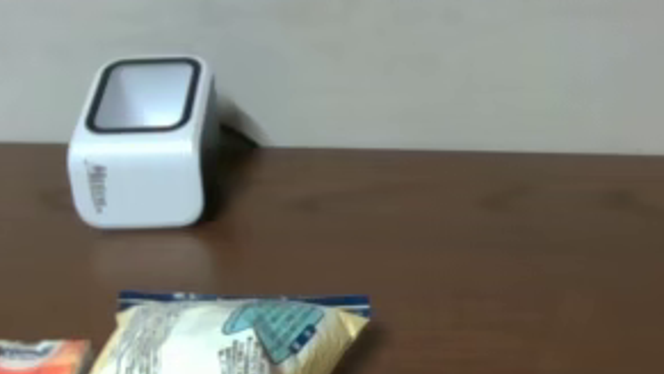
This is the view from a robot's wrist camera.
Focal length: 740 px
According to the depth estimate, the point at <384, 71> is 0.598 m from the camera.
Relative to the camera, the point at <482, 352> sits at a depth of 0.375 m.
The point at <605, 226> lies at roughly 0.483 m from the camera.
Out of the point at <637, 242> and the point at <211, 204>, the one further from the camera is the point at <211, 204>.
